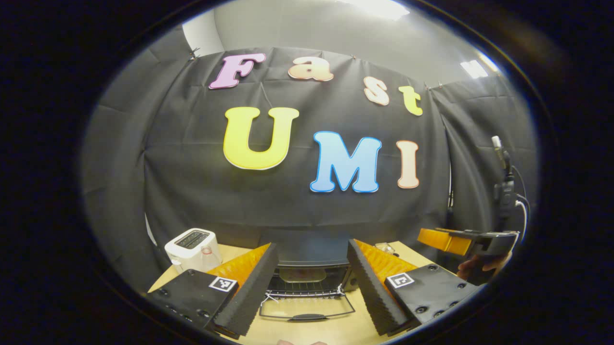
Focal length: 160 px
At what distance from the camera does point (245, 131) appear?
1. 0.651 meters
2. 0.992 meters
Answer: 1
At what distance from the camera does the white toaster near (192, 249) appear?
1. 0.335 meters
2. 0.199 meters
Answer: 1
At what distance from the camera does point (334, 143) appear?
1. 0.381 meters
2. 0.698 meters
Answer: 2
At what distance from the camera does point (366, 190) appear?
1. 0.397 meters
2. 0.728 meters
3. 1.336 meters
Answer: 2
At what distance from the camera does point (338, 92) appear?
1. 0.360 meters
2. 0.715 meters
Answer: 2
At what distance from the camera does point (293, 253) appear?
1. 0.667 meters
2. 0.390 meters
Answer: 2
